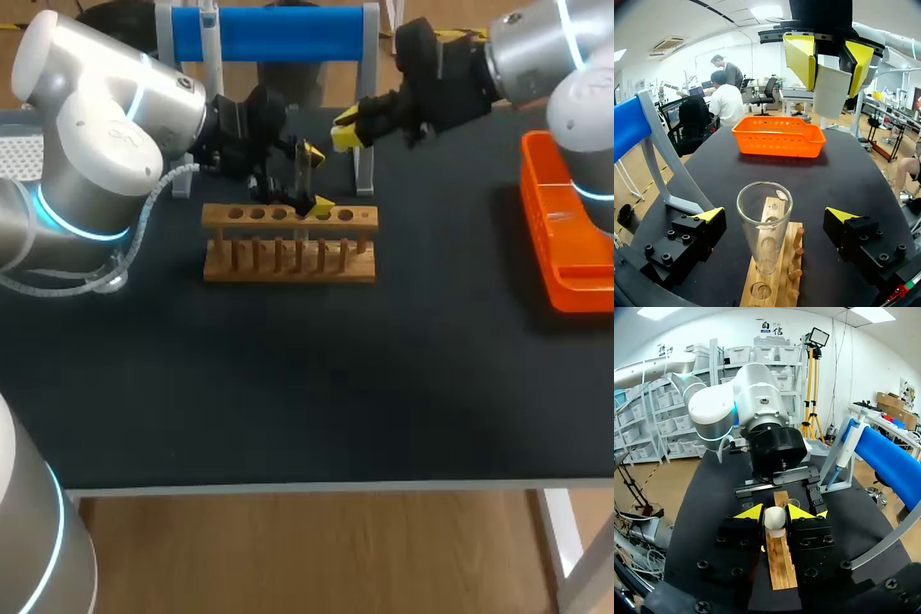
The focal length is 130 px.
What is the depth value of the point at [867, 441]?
236 mm.

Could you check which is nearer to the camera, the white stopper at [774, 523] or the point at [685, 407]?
The white stopper at [774, 523].

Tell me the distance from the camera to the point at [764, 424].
212 mm.

